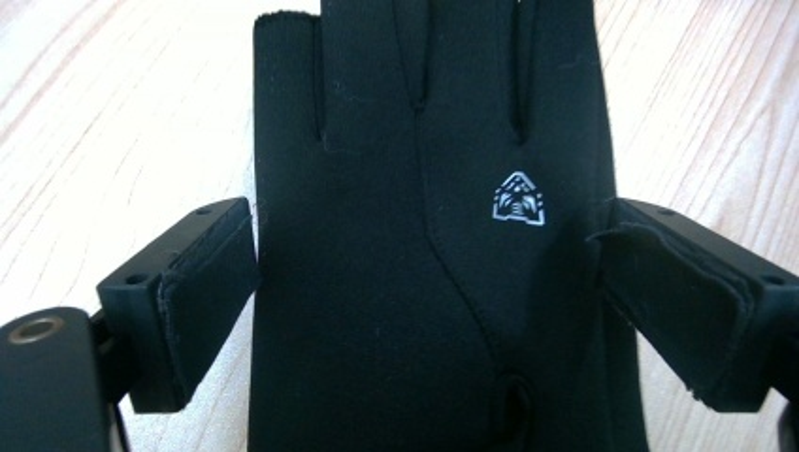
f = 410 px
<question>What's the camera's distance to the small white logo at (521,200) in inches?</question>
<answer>approx. 4.4 inches</answer>
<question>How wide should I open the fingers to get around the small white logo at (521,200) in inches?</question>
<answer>approx. 0.5 inches</answer>
